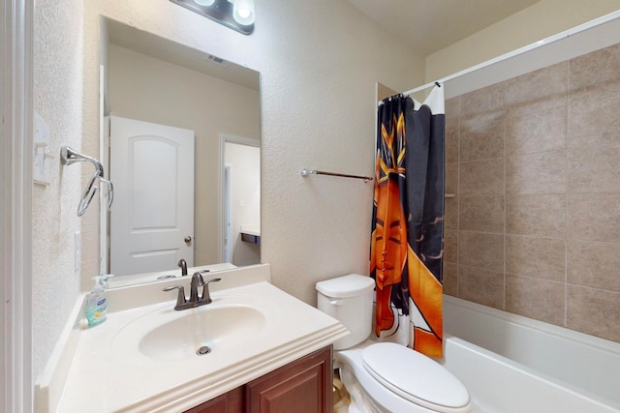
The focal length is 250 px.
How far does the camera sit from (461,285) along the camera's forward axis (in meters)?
1.99

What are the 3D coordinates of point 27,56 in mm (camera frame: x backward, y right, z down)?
(-341, -387, -206)

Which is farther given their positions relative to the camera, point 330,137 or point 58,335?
point 330,137

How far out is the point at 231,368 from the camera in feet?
2.09

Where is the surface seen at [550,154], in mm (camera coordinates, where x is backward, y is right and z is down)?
(-1605, 1550, -337)

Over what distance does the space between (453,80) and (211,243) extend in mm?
2276

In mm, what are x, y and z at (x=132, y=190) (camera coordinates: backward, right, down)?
(-1002, -714, -66)

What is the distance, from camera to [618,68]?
54.7 inches

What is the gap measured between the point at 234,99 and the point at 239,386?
117cm

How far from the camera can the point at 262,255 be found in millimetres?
1274

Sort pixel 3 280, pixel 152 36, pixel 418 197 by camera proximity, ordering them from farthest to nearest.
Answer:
1. pixel 418 197
2. pixel 152 36
3. pixel 3 280

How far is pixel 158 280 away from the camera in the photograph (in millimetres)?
1016

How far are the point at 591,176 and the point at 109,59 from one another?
98.4 inches

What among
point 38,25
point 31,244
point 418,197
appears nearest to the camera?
point 31,244

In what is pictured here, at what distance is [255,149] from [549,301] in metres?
2.05

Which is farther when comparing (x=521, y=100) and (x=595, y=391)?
(x=521, y=100)

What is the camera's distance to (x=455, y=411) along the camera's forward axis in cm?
91

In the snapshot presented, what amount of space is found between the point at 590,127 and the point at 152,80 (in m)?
2.34

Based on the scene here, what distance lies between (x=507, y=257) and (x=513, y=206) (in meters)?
0.37

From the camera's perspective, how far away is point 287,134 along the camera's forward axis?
135cm

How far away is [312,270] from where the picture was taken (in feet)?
4.77

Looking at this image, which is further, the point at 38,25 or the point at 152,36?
the point at 152,36

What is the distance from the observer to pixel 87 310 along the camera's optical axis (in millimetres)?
809
